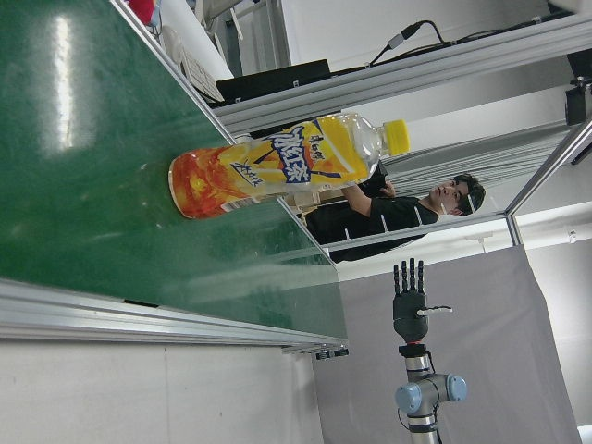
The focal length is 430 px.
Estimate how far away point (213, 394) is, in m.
0.852
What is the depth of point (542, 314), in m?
1.632
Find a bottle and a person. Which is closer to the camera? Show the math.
Bottle: at (278, 166), depth: about 37.6 cm
Person: at (398, 208), depth: about 208.9 cm
Depths: 37.6 < 208.9
Closer to the camera: bottle
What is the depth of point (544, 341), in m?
1.602
